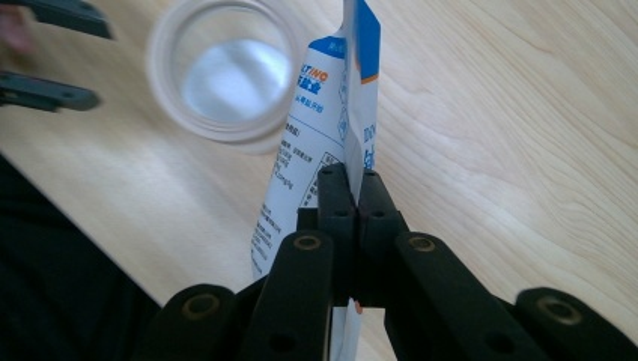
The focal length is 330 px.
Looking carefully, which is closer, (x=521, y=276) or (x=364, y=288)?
(x=364, y=288)

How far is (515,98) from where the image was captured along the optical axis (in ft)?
0.861

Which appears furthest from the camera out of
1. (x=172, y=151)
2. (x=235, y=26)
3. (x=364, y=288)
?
(x=172, y=151)

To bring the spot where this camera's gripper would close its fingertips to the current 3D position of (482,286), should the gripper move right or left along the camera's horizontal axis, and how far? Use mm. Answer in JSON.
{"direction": "right", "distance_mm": 21}

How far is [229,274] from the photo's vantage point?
253mm

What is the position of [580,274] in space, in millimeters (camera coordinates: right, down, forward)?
(216, 78, 267)

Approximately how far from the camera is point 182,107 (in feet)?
0.527

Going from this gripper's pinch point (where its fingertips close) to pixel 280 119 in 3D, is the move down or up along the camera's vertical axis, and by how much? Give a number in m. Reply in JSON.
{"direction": "up", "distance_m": 0.037}

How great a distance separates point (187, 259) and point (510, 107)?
0.929 ft

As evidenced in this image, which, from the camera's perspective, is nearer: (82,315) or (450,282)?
(450,282)

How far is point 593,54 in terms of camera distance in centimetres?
26.5

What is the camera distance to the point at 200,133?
0.160 meters

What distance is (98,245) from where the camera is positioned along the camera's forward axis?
0.273m

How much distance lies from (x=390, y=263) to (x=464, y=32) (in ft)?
0.818

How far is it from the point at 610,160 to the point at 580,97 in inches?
2.28

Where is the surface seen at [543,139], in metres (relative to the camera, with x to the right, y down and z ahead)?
(0.183, -0.033, 0.264)

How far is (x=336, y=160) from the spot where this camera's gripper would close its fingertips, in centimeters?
2.3

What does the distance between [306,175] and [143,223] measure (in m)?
0.173

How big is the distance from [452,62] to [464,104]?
3.5 centimetres

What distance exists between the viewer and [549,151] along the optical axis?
10.42 inches

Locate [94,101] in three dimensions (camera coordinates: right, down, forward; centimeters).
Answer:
(-12.2, -4.3, 17.6)

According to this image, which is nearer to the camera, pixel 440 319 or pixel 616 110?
pixel 440 319

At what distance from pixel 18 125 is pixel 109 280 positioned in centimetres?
14.0

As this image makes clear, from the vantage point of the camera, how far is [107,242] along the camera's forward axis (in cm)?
24.9

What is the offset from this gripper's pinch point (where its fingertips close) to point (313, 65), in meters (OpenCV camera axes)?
(-0.011, -0.050, 0.012)

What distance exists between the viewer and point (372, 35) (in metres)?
0.095

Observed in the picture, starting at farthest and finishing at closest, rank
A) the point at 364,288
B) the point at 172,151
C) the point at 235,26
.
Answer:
the point at 172,151 > the point at 235,26 > the point at 364,288
